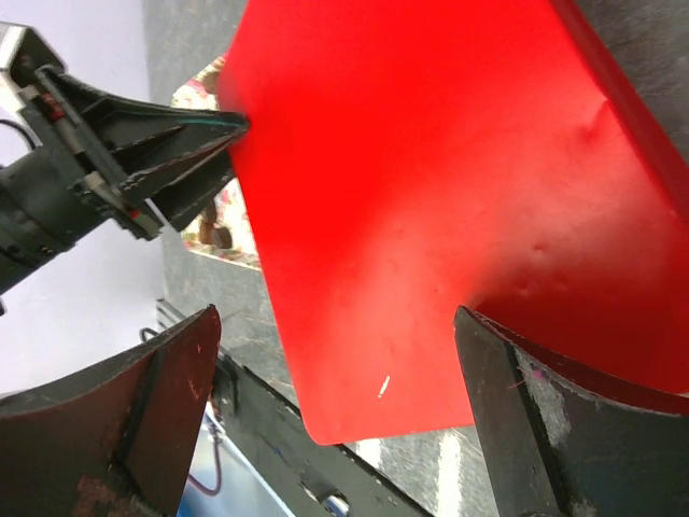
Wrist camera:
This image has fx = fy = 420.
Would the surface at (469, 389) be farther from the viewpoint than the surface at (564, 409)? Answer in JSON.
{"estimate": true}
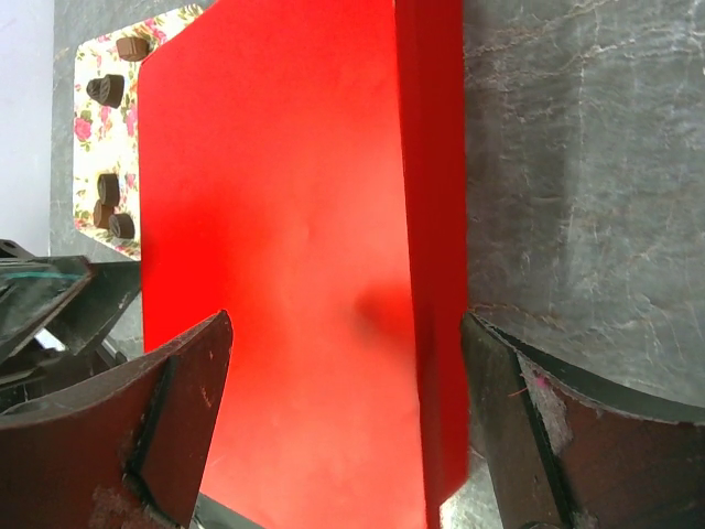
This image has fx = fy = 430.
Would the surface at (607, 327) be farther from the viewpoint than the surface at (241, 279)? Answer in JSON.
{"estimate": false}
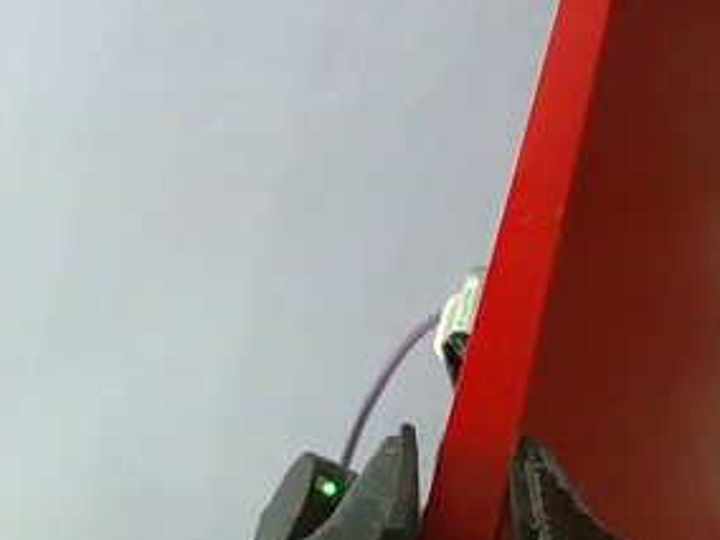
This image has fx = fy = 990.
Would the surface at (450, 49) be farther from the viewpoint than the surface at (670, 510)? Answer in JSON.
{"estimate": true}
